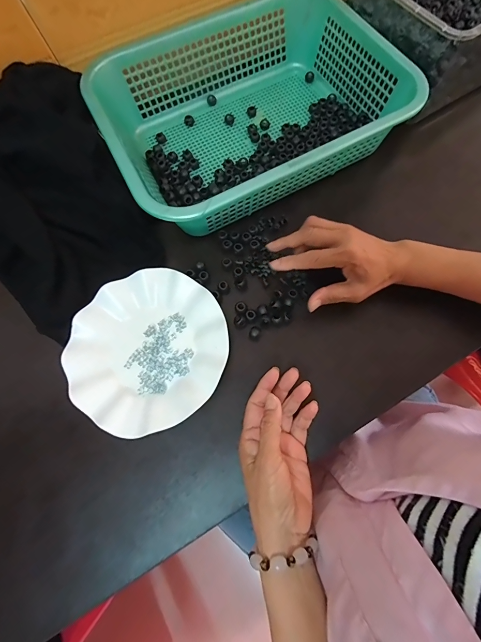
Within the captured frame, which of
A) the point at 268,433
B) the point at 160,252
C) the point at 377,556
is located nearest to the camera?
the point at 377,556

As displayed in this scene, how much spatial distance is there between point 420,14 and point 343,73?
0.408 feet

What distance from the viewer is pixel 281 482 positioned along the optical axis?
0.938 feet

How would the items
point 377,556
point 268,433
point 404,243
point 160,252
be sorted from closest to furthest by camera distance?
point 377,556 → point 268,433 → point 404,243 → point 160,252

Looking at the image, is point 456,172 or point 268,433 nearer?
point 268,433

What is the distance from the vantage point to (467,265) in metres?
0.32

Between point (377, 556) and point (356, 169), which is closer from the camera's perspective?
point (377, 556)

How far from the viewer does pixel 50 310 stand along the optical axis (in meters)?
0.37

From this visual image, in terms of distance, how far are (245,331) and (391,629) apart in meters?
0.27

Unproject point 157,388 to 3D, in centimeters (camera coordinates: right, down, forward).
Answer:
(-9.5, 7.6, 36.8)

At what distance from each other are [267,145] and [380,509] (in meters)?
0.46

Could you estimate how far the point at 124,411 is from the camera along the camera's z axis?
359 mm

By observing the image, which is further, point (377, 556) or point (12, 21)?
point (12, 21)

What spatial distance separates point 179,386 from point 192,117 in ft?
1.36

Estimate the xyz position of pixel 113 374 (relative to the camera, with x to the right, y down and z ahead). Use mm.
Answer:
(-149, 61, 377)

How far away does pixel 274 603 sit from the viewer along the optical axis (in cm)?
27.4

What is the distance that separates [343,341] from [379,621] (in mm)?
242

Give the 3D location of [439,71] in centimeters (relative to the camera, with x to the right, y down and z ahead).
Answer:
(26.0, -32.6, 35.8)

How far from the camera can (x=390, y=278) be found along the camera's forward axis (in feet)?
1.14

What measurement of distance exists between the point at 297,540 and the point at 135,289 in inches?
12.37

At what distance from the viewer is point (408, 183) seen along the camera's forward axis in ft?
1.39

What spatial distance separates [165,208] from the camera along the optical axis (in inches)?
12.83

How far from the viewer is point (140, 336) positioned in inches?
15.30
